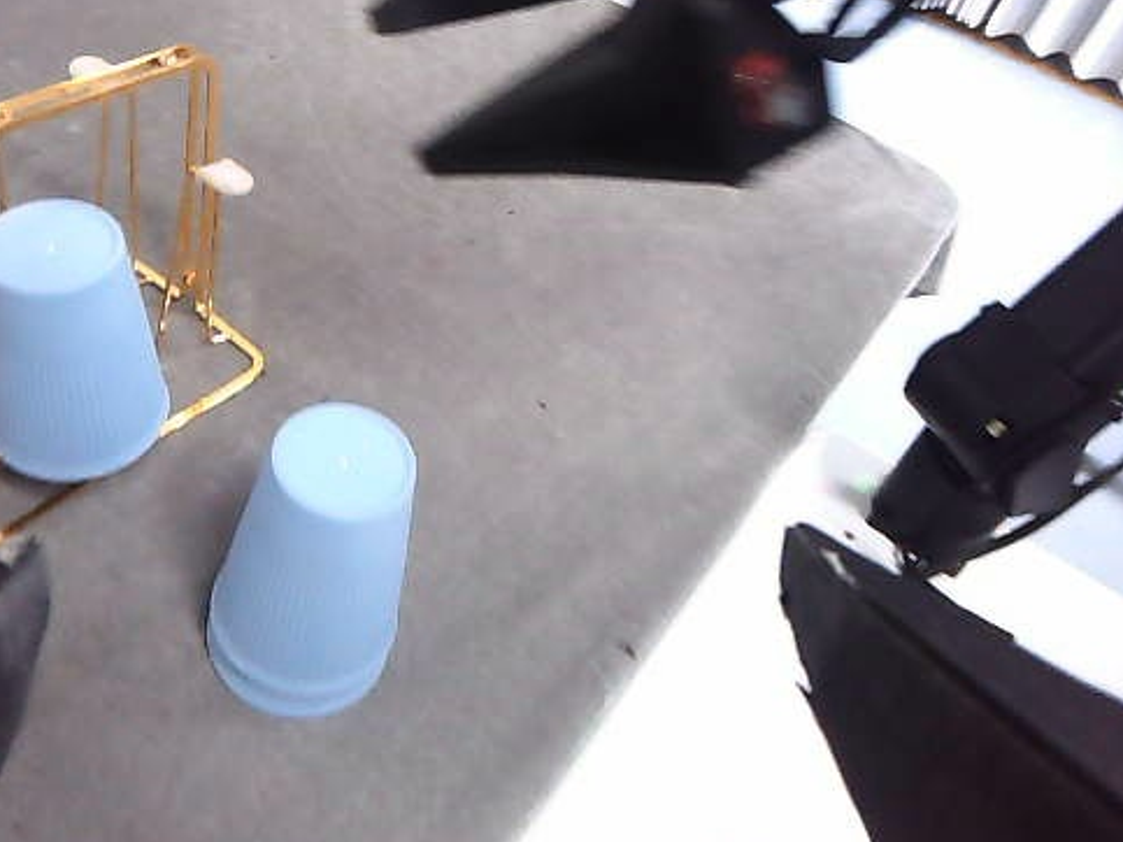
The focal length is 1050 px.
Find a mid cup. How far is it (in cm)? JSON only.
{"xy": [66, 340], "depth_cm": 42.9}
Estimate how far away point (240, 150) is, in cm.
76.4
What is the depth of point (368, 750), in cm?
45.6
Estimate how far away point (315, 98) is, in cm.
83.3
